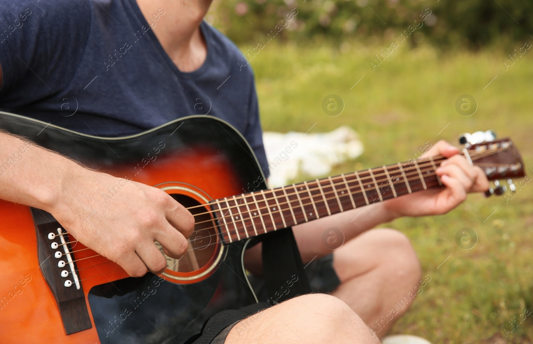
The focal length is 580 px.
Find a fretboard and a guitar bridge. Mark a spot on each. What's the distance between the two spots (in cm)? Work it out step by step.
Fretboard: at (319, 197), depth ≈ 84.9 cm
Guitar bridge: at (60, 271), depth ≈ 69.4 cm
Offset in the image plane ≈ 33.3 cm
Depth offset = 84.9 − 69.4 = 15.5 cm
Total distance = √(offset in the image plane² + depth offset²) = √(33.3² + 15.5²) = 36.7 cm
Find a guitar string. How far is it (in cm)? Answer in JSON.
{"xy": [281, 213], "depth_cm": 81.2}
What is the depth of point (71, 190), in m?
0.69
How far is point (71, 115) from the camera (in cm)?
81.6
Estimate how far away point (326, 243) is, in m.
0.99
